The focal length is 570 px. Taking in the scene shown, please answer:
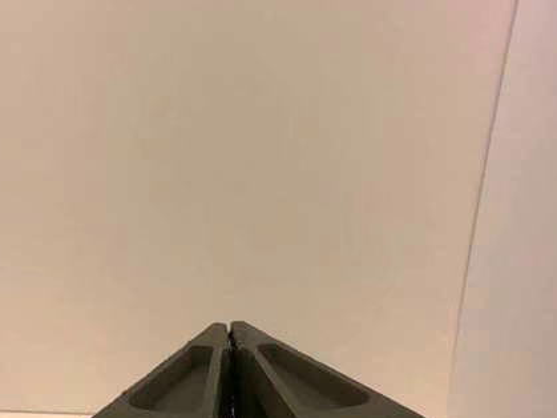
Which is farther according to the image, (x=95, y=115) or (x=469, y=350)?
(x=469, y=350)

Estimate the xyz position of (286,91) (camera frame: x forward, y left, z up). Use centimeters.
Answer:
(54.8, -0.5, 11.0)

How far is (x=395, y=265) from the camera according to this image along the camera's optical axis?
2.024ft

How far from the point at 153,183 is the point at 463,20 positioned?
323 mm

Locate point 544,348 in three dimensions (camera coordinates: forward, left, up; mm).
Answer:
(504, -221, -118)

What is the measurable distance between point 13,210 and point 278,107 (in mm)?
282

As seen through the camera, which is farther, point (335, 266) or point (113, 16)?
point (335, 266)

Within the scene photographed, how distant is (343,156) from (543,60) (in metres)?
0.182

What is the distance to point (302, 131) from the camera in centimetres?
56.1

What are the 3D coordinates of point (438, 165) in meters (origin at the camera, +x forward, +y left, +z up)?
(0.592, -0.154, 0.041)

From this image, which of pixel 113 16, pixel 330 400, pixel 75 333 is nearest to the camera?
pixel 330 400

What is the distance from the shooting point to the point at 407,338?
2.117ft

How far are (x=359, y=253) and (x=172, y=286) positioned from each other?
0.199 meters

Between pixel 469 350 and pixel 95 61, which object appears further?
pixel 469 350

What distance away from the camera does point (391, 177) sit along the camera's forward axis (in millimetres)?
588

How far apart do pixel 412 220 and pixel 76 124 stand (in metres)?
0.350

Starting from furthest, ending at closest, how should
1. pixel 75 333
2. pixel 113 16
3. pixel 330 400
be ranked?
pixel 75 333 > pixel 113 16 > pixel 330 400

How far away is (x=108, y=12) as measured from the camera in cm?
50.3

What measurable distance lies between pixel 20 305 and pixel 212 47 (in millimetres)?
334

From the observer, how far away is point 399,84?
0.563 metres

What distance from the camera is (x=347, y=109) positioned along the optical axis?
562 millimetres

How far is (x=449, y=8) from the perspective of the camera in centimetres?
55.0

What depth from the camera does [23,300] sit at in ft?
1.871
